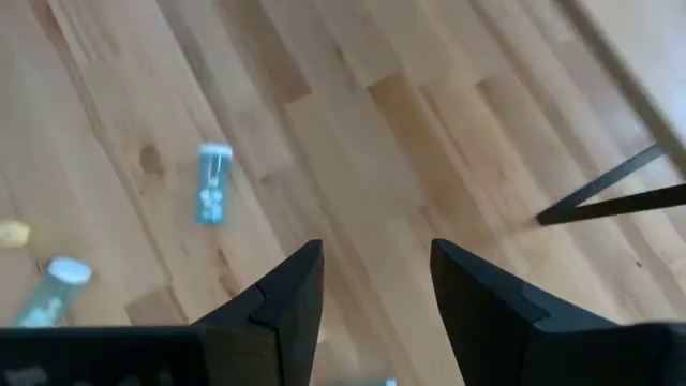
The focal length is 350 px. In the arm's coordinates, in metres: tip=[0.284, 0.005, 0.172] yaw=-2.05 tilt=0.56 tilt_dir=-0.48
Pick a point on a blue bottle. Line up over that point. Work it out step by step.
Blue bottle: pixel (215, 153)
Going straight down, the gripper lands at: (363, 260)
Offset right in the image ≈ -0.123 m
Offset up in the image ≈ 0.088 m
Image right, in the arm's axes = (cos(yaw), sin(yaw)) = (cos(-2.05), sin(-2.05)) = (-0.461, -0.887)
Image up, in the arm's axes = (-sin(yaw), cos(yaw)) = (0.887, -0.461)
Move = offset right · image right + offset up · image up = -0.123 · (-0.461, -0.887) + 0.088 · (0.887, -0.461) = (0.135, 0.069) m
Target = tip + move = (0.284, 0.005) + (0.135, 0.069) = (0.419, 0.074) m
Length of the move = √(0.135² + 0.069²) = 0.152 m
Lined up to begin with (within 0.02 m)? 0.152 ≥ 0.02, so no
